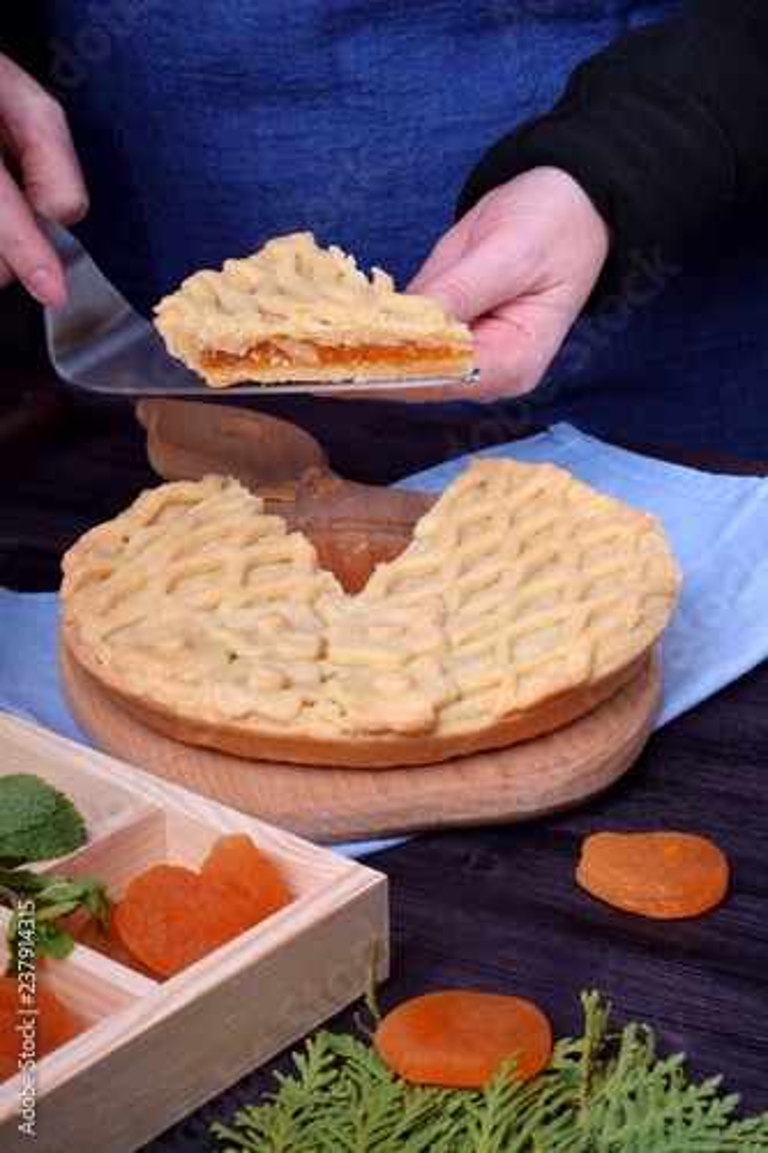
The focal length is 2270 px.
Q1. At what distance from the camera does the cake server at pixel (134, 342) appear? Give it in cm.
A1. Estimated at 88.9 cm.

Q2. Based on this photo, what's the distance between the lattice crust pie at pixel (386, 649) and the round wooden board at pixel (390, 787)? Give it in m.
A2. It comes to 0.051 m.

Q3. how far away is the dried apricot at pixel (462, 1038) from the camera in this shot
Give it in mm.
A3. I'd estimate 686 mm.

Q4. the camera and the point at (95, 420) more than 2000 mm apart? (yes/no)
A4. no

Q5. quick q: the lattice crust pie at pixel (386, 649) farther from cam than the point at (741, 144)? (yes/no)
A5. no

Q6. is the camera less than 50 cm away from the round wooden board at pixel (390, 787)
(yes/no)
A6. no

